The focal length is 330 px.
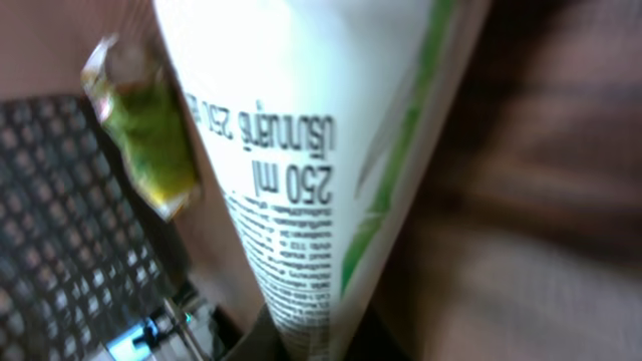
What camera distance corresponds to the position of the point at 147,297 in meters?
0.51

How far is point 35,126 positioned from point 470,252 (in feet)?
1.61

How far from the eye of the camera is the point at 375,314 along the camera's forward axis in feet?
0.23

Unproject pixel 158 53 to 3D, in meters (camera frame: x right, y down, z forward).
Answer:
(-0.111, -0.087, 0.225)

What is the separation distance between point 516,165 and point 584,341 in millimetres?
48

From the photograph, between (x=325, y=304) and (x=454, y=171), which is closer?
(x=325, y=304)

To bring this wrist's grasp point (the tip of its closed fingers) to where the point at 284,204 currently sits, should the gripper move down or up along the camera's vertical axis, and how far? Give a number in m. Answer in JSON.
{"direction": "up", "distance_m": 0.031}

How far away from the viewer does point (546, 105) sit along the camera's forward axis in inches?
2.55

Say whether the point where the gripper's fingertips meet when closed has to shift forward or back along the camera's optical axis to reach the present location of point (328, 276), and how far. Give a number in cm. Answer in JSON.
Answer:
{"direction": "back", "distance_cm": 3.4}

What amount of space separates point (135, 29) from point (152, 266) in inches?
15.20

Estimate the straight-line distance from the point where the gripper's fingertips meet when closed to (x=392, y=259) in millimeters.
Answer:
40

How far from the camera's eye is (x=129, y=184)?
18.33 inches

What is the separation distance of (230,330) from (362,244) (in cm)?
50.4

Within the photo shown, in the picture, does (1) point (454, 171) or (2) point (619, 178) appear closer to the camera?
(2) point (619, 178)

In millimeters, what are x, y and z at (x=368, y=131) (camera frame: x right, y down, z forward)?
(8, -8, 52)

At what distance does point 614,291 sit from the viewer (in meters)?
0.07

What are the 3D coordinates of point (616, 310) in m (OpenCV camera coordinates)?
(0.065, 0.029, 0.071)

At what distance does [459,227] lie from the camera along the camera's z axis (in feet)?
0.31

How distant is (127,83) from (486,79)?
0.685 feet

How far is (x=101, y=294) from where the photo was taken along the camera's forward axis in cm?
46.2

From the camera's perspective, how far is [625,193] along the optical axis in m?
0.06

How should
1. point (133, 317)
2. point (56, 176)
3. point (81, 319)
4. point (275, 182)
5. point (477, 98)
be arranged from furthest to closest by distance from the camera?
1. point (133, 317)
2. point (81, 319)
3. point (56, 176)
4. point (477, 98)
5. point (275, 182)

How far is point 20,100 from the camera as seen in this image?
401 mm

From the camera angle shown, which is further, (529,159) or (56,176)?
(56,176)

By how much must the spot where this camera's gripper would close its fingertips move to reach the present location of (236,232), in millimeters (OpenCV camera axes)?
(-66, 8, 170)

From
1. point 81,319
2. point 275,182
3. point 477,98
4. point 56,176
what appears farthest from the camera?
point 81,319

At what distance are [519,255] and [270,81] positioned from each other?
0.250 ft
